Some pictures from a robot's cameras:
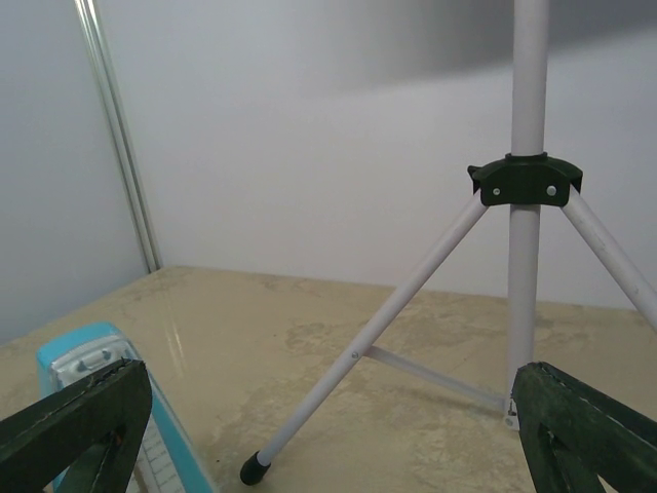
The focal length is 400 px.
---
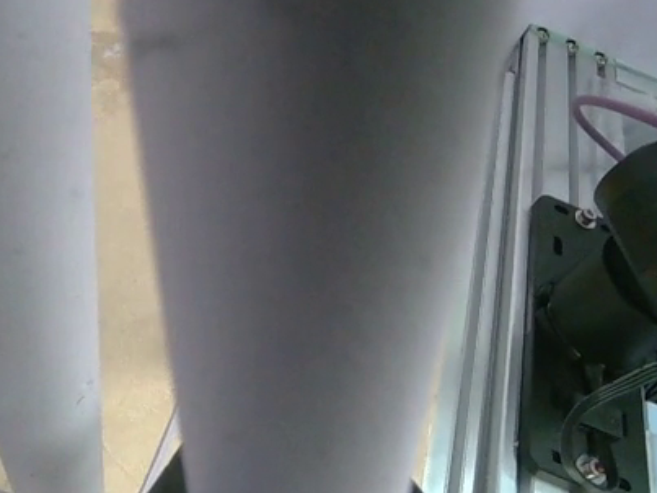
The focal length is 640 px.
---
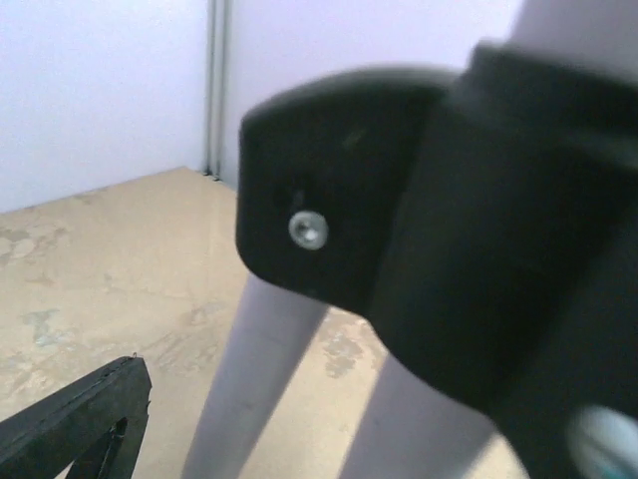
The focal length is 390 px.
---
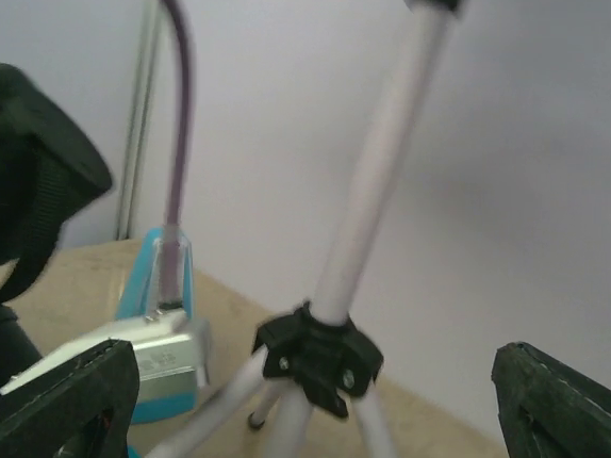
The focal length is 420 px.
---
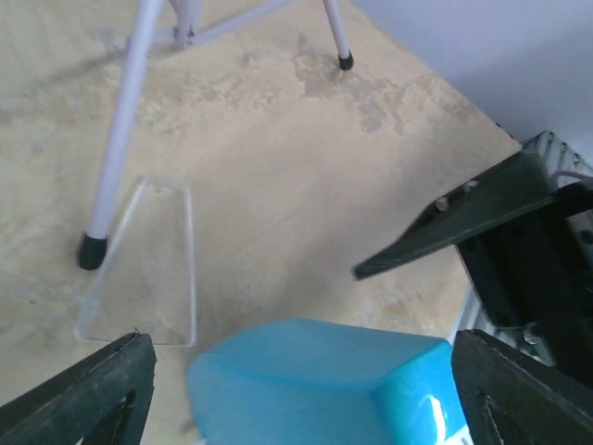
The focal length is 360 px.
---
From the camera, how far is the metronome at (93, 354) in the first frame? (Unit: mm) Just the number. 200
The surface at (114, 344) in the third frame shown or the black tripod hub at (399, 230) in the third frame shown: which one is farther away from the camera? surface at (114, 344) in the third frame shown
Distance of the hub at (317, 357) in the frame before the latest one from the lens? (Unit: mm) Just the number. 191
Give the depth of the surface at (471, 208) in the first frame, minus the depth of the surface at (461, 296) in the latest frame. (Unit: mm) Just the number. -127
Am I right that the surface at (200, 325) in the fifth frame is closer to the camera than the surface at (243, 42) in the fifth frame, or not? yes
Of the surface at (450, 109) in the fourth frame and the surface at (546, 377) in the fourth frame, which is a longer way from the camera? surface at (450, 109) in the fourth frame
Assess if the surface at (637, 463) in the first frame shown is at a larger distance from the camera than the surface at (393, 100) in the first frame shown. no
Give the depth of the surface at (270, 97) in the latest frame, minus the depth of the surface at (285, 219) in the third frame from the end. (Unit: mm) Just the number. 351
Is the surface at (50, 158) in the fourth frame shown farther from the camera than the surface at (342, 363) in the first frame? no
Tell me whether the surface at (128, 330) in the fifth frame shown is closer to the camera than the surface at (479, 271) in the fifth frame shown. no
